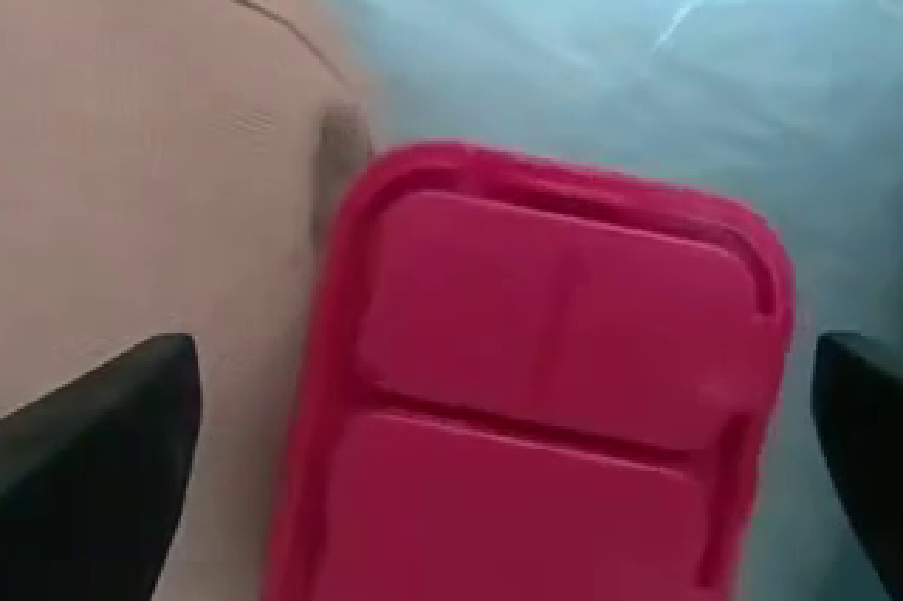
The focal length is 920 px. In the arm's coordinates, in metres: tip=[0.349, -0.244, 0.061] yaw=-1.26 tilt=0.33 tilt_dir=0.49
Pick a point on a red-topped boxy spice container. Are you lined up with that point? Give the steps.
Red-topped boxy spice container: at (517, 444)
Where the gripper would land: (515, 368)
Gap right in the picture ≈ -0.001 m
Gap up in the picture ≈ -0.006 m
Picture right, in the arm's axes = (cos(yaw), sin(yaw)) = (cos(-1.26), sin(-1.26)) = (0.306, -0.952)
Picture up, in the arm's axes = (-sin(yaw), cos(yaw)) = (0.952, 0.306)
Move = gap right × picture right + gap up × picture up = -0.001 × (0.306, -0.952) + (-0.006) × (0.952, 0.306) = (-0.006, -0.001) m
Goal = tip + move = (0.349, -0.244) + (-0.006, -0.001) = (0.343, -0.245) m
Length of the move = √((-0.006)² + (-0.001)²) = 0.006 m
Lined up (within 0.02 m)? 0.006 < 0.02, so yes
